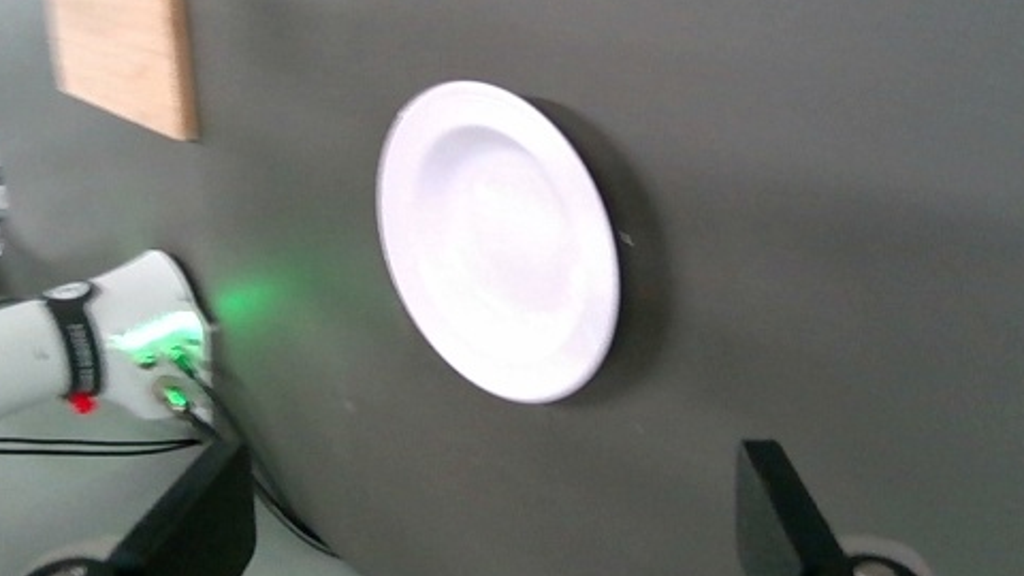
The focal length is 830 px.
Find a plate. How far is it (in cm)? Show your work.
Pixel: (496, 242)
Edge pixels: (423, 91), (573, 391)
Apparent span = √((573 − 423)² + (391 − 91)²) = 335 px
Physical span ≈ 21.9 cm
Depth = focal length × physical span ÷ apparent span = 830 × 21.9 ÷ 335 = 54.3 cm
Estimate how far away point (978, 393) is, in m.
0.39
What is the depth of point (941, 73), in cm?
36.6
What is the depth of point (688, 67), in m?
0.45
